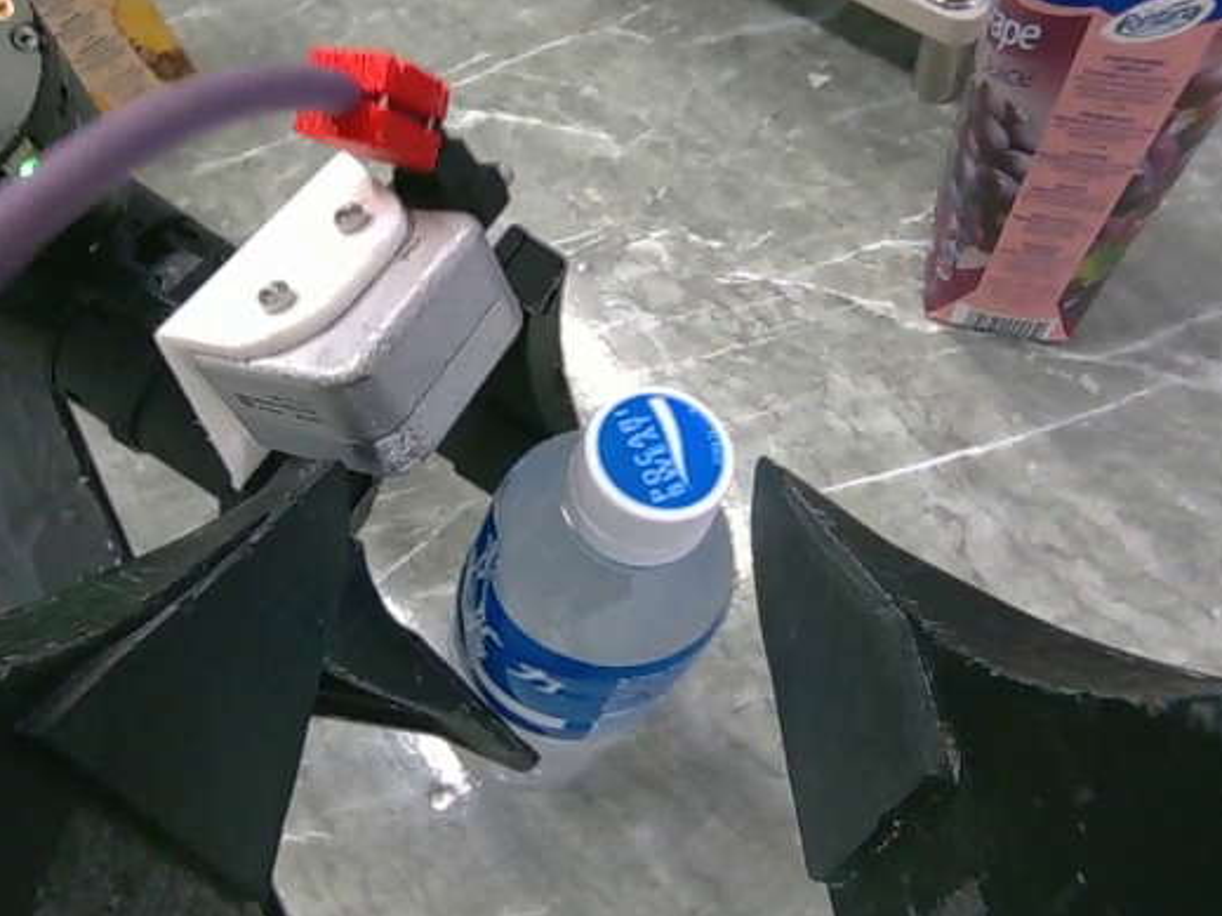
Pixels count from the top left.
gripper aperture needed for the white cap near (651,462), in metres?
0.029 metres
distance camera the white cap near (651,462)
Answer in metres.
0.175 metres
